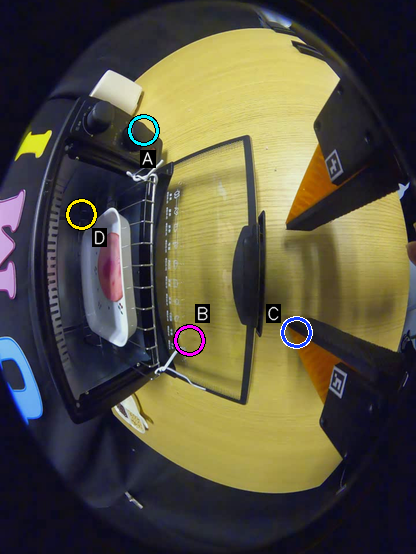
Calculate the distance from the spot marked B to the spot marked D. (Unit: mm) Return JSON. {"result_mm": 316}
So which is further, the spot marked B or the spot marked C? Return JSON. {"result": "spot marked B"}
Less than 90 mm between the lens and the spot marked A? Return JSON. {"result": false}
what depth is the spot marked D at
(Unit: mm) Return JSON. {"result_mm": 263}
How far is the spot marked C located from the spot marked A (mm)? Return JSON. {"result_mm": 284}
